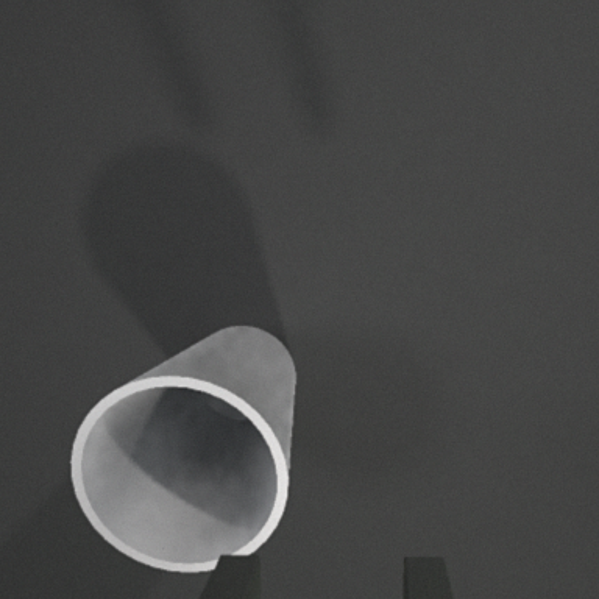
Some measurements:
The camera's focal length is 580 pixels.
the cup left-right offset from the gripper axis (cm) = 6.4 left
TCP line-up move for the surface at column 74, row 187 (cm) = 11.8 left / 8.5 up
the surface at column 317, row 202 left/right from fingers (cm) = 1.5 left
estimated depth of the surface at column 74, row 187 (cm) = 24.4
